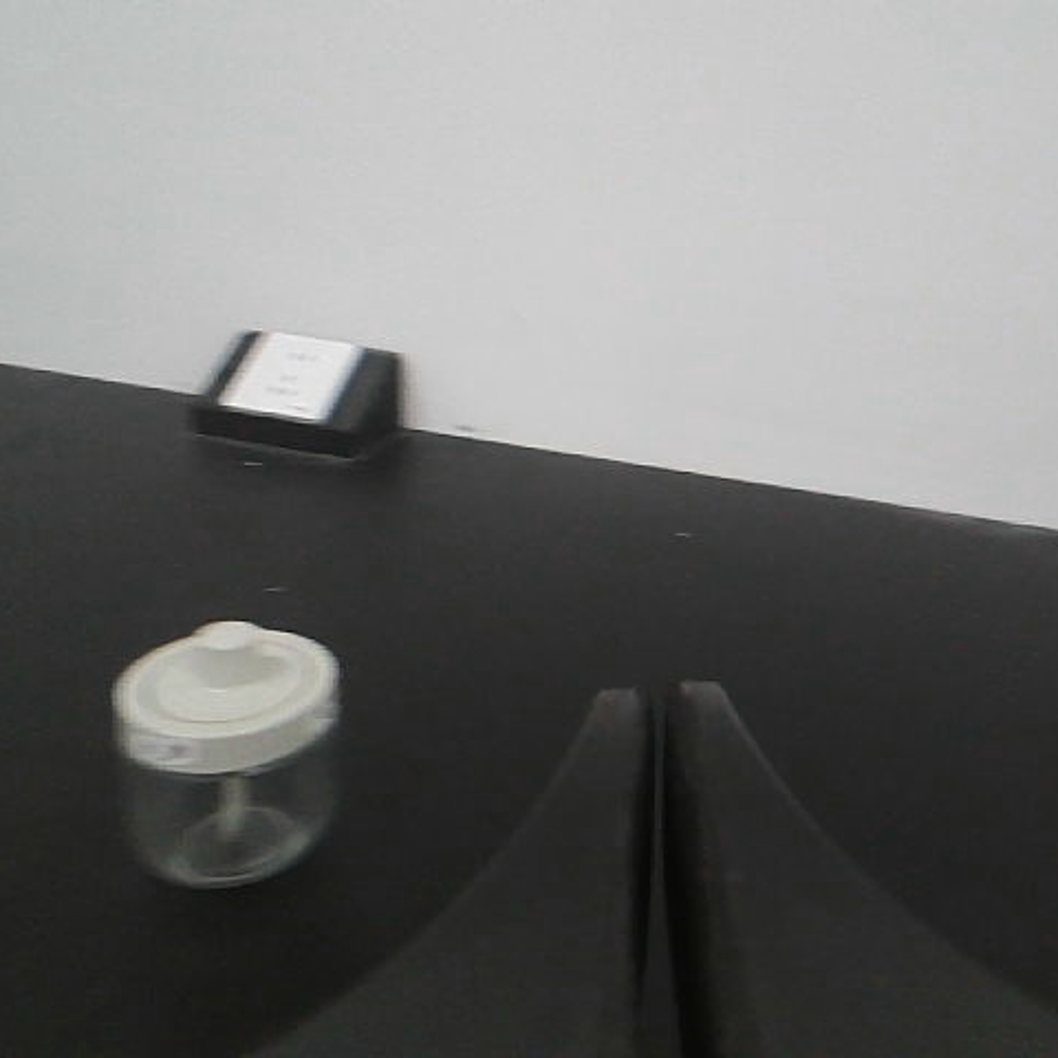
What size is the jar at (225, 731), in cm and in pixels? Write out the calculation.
Real size ≈ 10.5 cm
Endpoints: (225, 622), (225, 884)
Size in pixels = 884 − 622 = 262 px
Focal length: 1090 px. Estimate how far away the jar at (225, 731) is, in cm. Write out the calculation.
Distance from the camera = focal length × real size ÷ size in pixels = 1090 × 10.5 ÷ 262 = 43.7 cm
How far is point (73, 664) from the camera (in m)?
0.592
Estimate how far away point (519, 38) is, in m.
0.831
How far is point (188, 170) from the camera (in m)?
0.937
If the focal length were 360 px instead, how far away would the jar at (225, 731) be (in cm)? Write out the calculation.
Distance from the camera = focal length × real size ÷ size in pixels = 360 × 10.5 ÷ 262 = 14.4 cm
